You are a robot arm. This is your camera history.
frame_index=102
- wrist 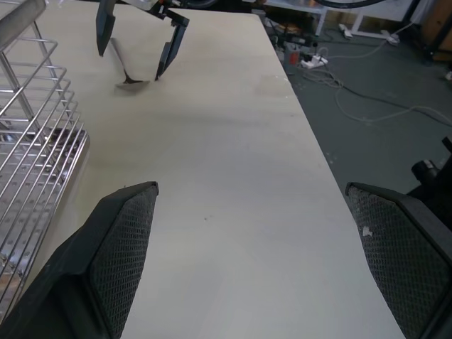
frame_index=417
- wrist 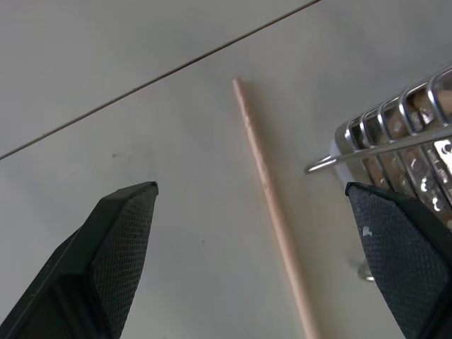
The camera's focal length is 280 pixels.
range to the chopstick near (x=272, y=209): 153 mm
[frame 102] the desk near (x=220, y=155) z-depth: 311 mm
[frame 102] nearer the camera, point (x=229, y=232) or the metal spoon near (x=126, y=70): point (x=229, y=232)
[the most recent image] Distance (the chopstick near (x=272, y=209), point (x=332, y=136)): 54 mm
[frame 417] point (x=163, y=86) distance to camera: 161 mm
